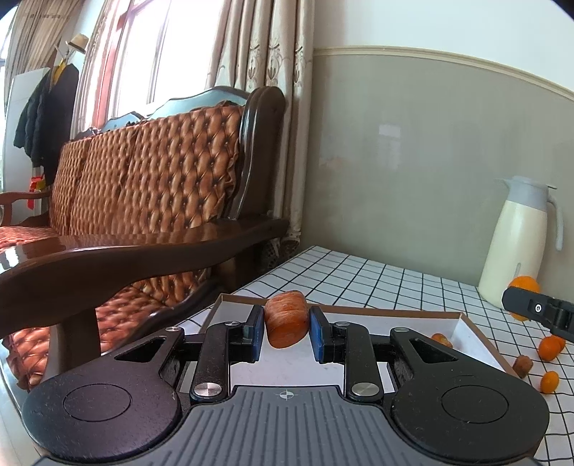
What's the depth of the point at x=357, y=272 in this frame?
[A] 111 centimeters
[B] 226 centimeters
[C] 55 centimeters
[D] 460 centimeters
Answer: C
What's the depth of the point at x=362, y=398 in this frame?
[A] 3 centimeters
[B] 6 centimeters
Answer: B
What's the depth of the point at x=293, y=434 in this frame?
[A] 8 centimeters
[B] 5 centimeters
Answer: B
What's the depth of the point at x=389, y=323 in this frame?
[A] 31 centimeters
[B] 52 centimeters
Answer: A
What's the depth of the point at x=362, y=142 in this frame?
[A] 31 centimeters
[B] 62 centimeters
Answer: B
